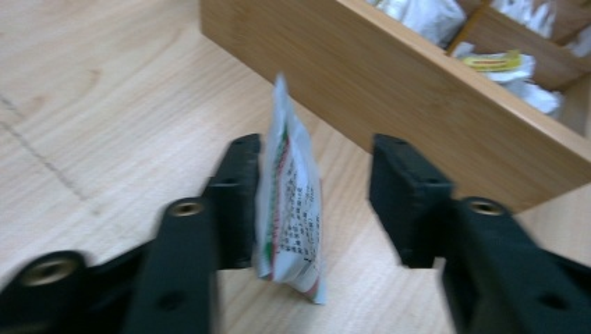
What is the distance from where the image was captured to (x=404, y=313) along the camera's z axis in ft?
0.489

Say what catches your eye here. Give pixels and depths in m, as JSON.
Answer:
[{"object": "white tea packet", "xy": [290, 202], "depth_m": 0.093}]

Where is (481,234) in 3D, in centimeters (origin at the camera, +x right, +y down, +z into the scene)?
(4.0, 1.4, 6.4)

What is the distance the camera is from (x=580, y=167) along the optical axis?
125mm

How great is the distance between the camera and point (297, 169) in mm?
96

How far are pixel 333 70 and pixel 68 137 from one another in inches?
5.74

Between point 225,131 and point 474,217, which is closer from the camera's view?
point 474,217

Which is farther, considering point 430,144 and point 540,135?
point 430,144

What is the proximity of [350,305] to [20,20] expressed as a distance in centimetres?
25.9

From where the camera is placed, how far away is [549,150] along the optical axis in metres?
0.128

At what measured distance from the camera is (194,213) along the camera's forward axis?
0.073 m

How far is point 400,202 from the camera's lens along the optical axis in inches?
3.33

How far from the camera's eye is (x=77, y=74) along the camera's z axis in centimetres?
17.8

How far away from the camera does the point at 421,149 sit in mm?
167

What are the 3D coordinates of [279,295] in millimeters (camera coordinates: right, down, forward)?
(-8, 60, 141)

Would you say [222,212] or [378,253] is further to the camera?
[378,253]

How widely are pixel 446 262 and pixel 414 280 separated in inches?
3.59

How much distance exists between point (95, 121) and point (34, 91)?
0.128 feet
